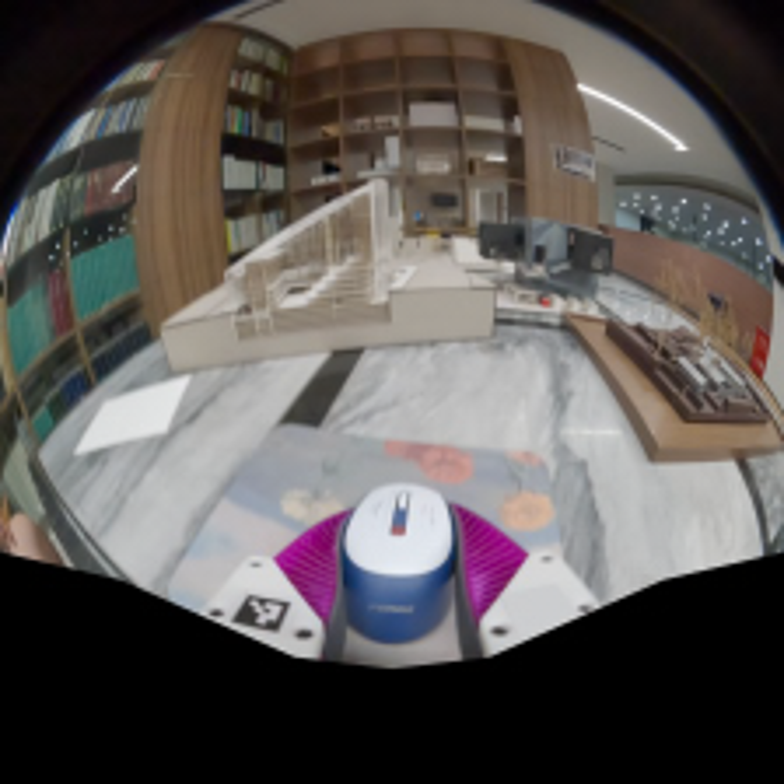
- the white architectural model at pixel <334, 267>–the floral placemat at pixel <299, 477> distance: 34.5 centimetres
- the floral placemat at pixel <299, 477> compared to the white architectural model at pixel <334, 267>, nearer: the floral placemat
